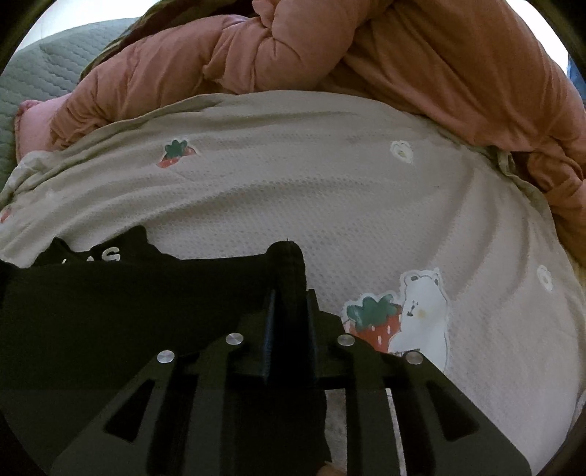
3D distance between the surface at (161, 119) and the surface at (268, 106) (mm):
178
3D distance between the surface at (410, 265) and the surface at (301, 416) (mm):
123
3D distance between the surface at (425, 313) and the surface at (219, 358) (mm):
128
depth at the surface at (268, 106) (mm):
277
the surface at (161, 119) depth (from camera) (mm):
281
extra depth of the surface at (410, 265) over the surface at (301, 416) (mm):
63
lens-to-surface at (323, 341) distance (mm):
80
